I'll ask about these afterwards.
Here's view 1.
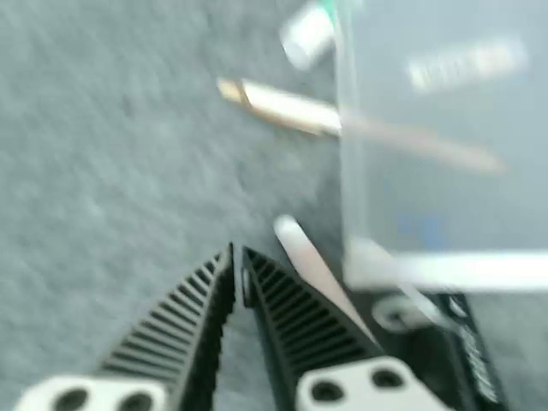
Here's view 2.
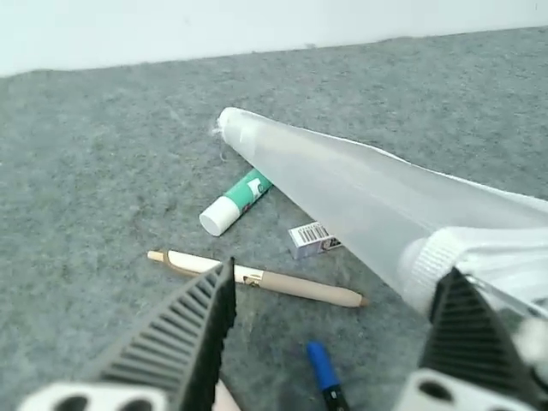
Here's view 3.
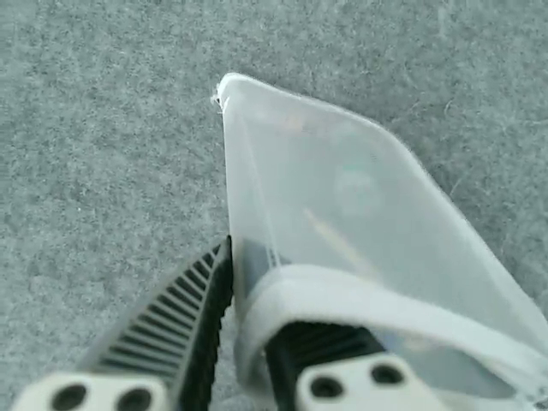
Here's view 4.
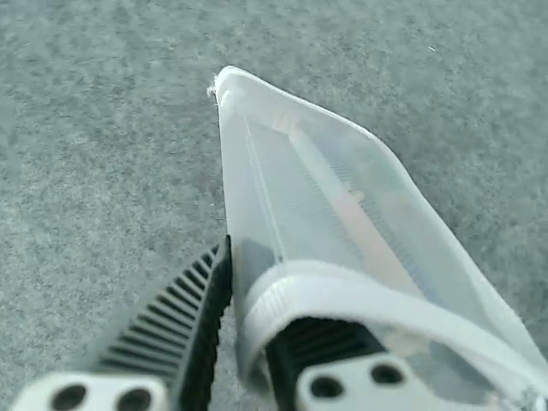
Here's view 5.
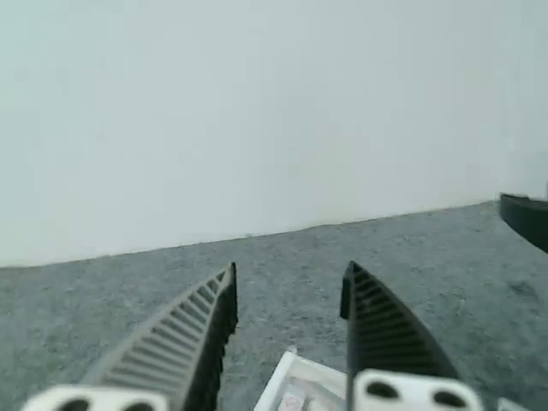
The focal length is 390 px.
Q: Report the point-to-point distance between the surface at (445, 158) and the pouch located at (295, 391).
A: 49.4 centimeters
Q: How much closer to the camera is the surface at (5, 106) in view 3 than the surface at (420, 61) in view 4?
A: 4.4 centimeters
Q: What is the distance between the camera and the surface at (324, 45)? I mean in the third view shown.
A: 29.9 centimeters
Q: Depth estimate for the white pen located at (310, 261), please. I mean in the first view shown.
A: 17.3 centimeters
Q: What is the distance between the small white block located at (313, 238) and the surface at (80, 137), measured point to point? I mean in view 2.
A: 23.0 centimeters
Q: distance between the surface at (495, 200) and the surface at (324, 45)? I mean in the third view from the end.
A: 18.2 centimeters
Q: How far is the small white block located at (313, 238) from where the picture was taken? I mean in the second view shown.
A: 26.2 centimeters
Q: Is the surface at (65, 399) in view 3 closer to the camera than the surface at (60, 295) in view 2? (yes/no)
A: yes
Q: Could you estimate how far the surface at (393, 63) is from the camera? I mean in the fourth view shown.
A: 30.4 centimeters
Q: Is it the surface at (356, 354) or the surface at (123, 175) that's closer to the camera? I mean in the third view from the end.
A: the surface at (356, 354)
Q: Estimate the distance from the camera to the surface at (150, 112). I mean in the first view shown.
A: 22.5 centimeters
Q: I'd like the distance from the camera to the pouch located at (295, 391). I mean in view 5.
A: 31.8 centimeters
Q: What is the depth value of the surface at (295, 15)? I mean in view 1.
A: 24.9 centimeters
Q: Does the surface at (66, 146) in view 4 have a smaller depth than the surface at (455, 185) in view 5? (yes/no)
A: yes
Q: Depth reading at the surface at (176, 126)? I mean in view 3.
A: 27.9 centimeters
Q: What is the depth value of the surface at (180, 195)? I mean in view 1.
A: 20.1 centimeters
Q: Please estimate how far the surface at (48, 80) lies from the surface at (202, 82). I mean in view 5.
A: 16.2 centimeters
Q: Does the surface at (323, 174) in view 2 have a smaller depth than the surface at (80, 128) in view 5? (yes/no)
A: yes
